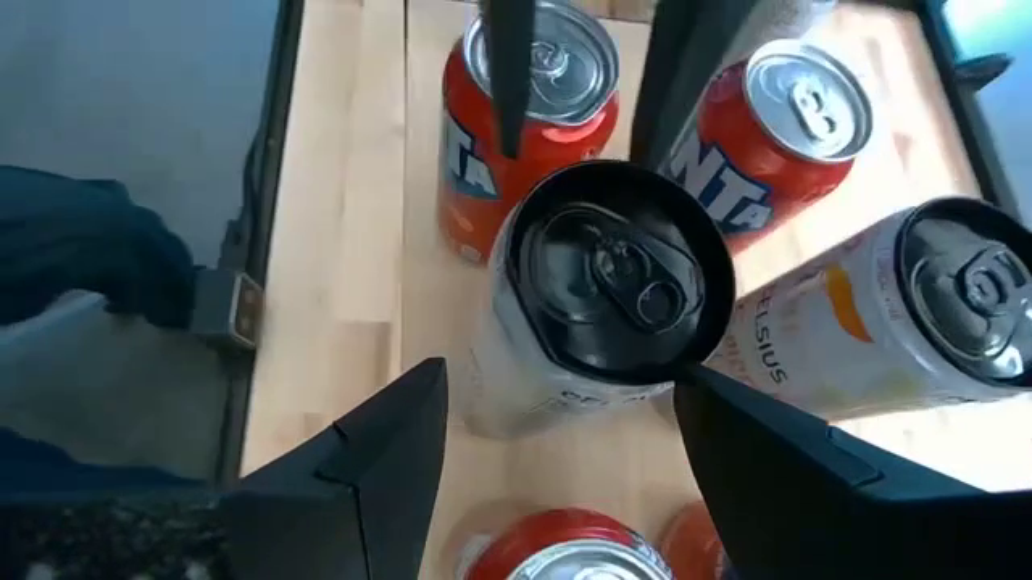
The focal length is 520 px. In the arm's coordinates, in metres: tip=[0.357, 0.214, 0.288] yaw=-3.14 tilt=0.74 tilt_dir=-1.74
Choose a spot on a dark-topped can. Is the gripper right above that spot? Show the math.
Dark-topped can: at (607, 308)
Where the gripper would land: (576, 378)
Gap right in the image ≈ 0.007 m
Gap up in the image ≈ 0.015 m
Image right, in the arm's axes = (cos(yaw), sin(yaw)) = (cos(-3.14), sin(-3.14)) = (-1.000, -0.002)
Image up, in the arm's axes = (-sin(yaw), cos(yaw)) = (0.002, -1.000)
Move = gap right × image right + gap up × image up = 0.007 × (-1.000, -0.002) + 0.015 × (0.002, -1.000) = (-0.007, -0.015) m
Goal = tip + move = (0.357, 0.214) + (-0.007, -0.015) = (0.350, 0.199) m
Distance to move = √((-0.007)² + (-0.015)²) = 0.017 m
Lined up (within 0.02 m)? 0.017 < 0.02, so yes
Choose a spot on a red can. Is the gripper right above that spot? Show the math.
Red can: at (486, 182)
Where the gripper would land: (576, 378)
Gap right in the image ≈ -0.016 m
Gap up in the image ≈ 0.087 m
Image right, in the arm's axes = (cos(yaw), sin(yaw)) = (cos(-3.14), sin(-3.14)) = (-1.000, -0.002)
Image up, in the arm's axes = (-sin(yaw), cos(yaw)) = (0.002, -1.000)
Move = gap right × image right + gap up × image up = -0.016 × (-1.000, -0.002) + 0.087 × (0.002, -1.000) = (0.016, -0.087) m
Goal = tip + move = (0.357, 0.214) + (0.016, -0.087) = (0.373, 0.127) m
Distance to move = √(0.016² + (-0.087)²) = 0.088 m
Lined up (within 0.02 m)? 0.088 ≥ 0.02, so no
